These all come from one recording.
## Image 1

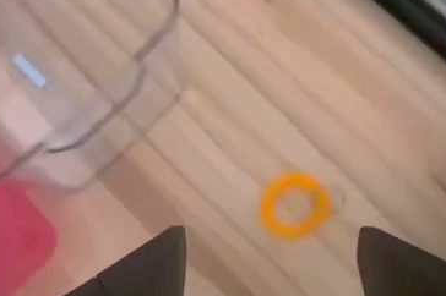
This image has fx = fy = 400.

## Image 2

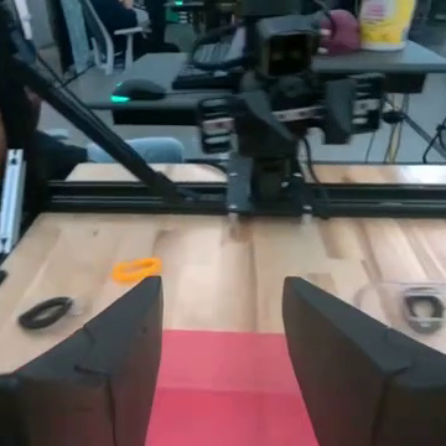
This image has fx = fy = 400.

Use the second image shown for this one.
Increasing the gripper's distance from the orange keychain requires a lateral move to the right.
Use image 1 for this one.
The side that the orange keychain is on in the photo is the right.
